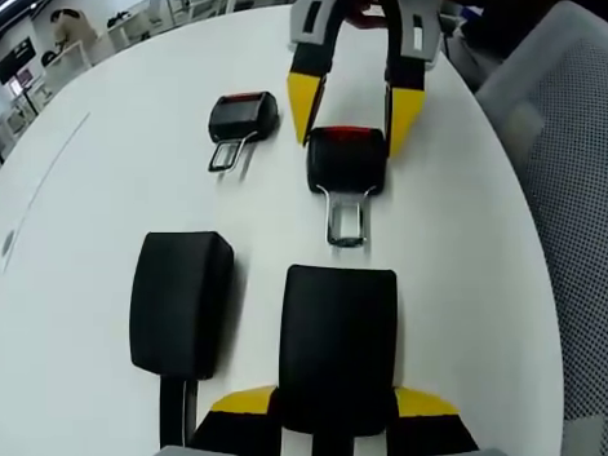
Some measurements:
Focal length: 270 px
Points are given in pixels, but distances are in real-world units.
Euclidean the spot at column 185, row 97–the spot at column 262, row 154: 16.3 cm
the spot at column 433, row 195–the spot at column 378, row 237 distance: 5.3 cm
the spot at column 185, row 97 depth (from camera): 27.6 cm
